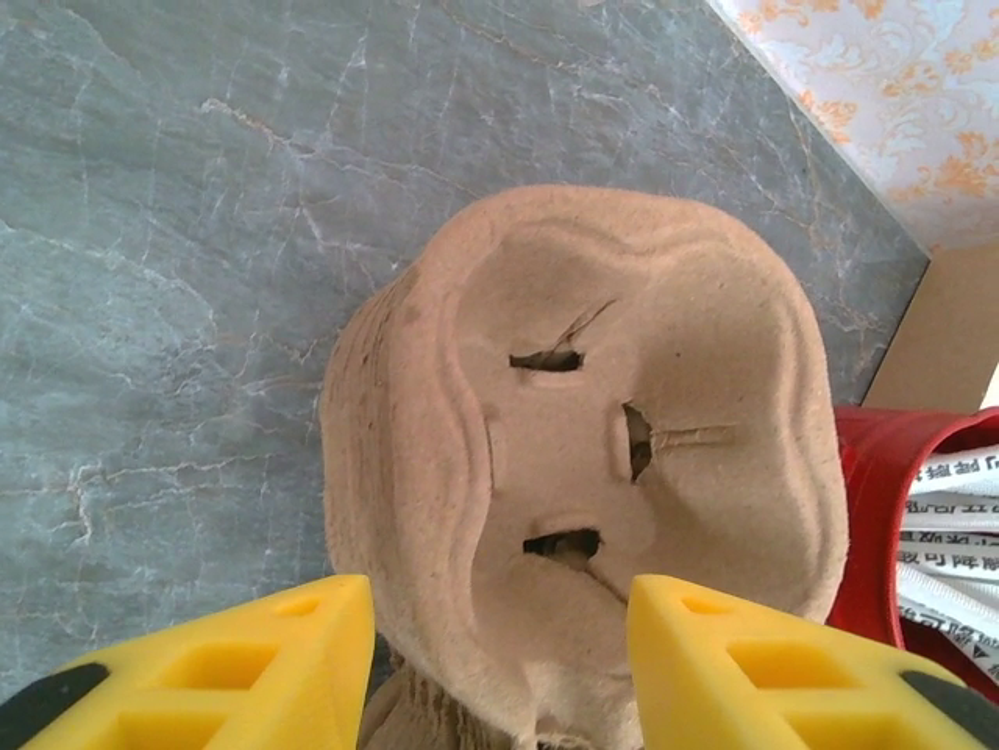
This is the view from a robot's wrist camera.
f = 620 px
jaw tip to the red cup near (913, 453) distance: 0.13 m.
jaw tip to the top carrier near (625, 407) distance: 0.09 m.
